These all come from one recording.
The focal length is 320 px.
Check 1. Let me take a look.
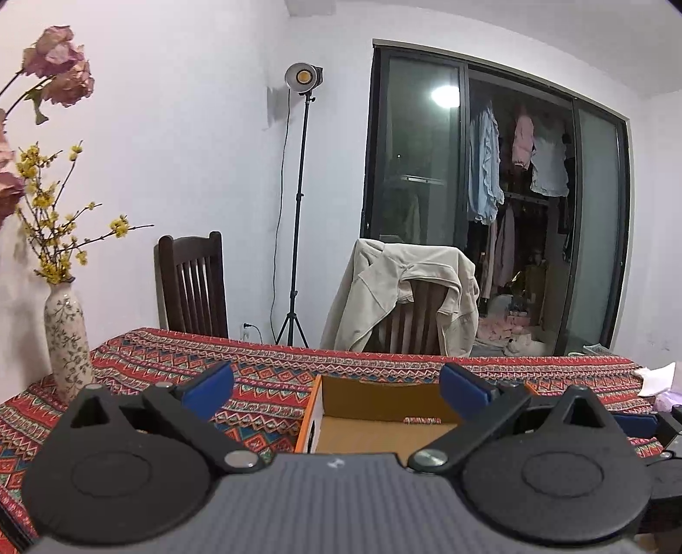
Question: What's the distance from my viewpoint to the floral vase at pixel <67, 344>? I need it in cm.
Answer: 33 centimetres

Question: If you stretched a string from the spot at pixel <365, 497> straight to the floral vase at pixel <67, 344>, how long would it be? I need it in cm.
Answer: 49 centimetres

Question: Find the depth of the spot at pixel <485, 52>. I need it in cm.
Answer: 177 centimetres

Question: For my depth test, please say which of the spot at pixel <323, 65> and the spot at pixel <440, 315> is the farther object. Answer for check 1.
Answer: the spot at pixel <323, 65>

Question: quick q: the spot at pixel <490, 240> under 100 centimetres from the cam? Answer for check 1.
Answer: no

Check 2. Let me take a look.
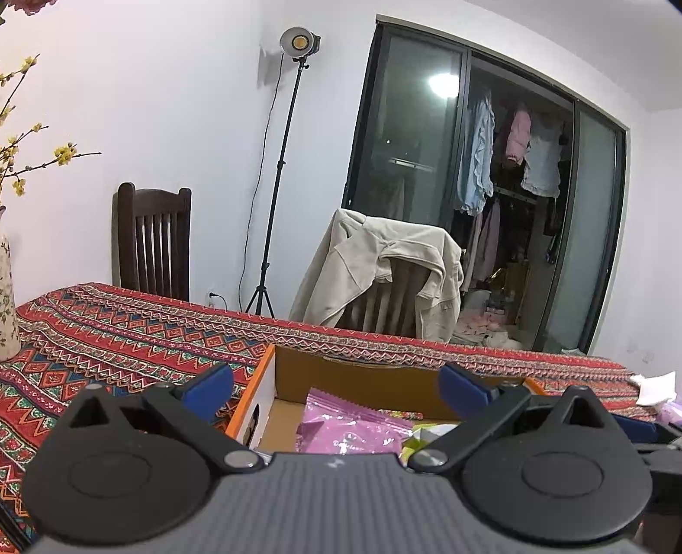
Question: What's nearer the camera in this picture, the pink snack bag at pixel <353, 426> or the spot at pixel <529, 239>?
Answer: the pink snack bag at pixel <353, 426>

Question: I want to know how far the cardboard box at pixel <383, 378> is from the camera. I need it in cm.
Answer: 36 centimetres

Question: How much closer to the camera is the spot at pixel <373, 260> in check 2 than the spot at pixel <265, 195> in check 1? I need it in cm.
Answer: 55 centimetres

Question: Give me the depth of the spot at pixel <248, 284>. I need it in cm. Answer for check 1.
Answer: 157 centimetres

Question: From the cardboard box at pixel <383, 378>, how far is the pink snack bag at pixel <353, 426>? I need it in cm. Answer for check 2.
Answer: 17 centimetres

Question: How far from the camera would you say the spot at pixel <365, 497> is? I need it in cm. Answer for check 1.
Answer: 5 centimetres

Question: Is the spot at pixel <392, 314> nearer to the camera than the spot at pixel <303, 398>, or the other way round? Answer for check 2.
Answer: the spot at pixel <303, 398>

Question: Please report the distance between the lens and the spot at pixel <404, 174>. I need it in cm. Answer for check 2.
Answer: 198 centimetres

